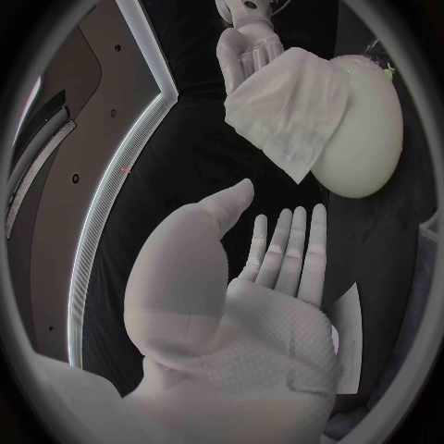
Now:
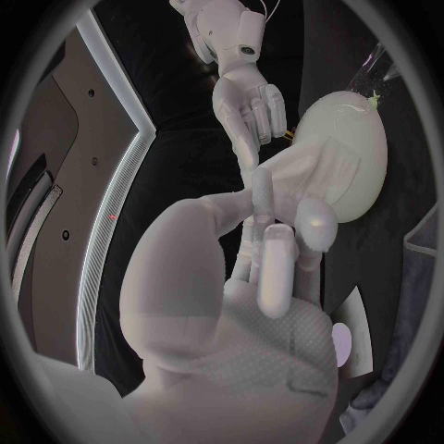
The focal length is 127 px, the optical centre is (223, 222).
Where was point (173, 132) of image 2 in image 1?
[195, 100]
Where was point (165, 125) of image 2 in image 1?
[187, 91]
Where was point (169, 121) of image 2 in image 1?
[193, 88]
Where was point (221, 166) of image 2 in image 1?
[237, 140]
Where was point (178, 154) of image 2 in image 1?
[197, 121]
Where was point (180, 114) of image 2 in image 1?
[205, 83]
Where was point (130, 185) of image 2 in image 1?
[145, 143]
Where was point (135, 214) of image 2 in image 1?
[145, 170]
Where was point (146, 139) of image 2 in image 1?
[167, 101]
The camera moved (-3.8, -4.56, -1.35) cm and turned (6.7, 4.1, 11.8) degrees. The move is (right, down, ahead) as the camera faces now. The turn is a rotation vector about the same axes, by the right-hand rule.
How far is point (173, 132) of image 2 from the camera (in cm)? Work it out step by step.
Same point in image 1: (195, 100)
Lens distortion: too large to triangulate
Depth ≈ 132.1 cm
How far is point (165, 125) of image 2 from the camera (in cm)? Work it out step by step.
Same point in image 1: (187, 91)
Lens distortion: too large to triangulate
Depth ≈ 141.4 cm
